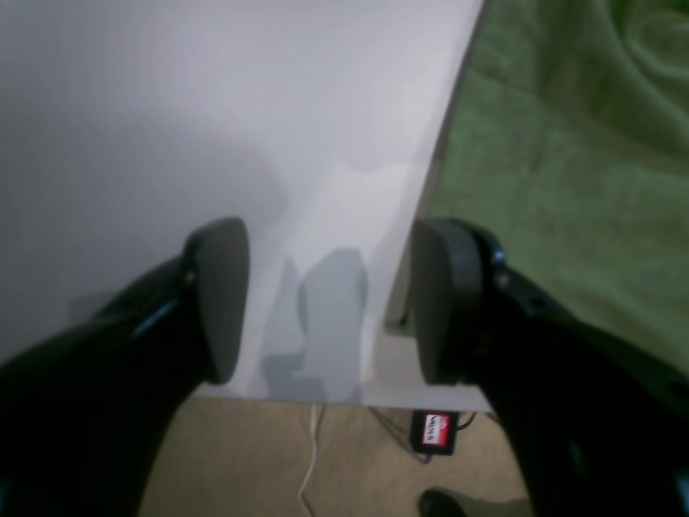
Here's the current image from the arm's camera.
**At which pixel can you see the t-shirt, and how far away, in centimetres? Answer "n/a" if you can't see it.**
(625,179), 16.1 centimeters

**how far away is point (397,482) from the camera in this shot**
83.5 centimeters.

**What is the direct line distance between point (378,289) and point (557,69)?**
11.0 centimeters.

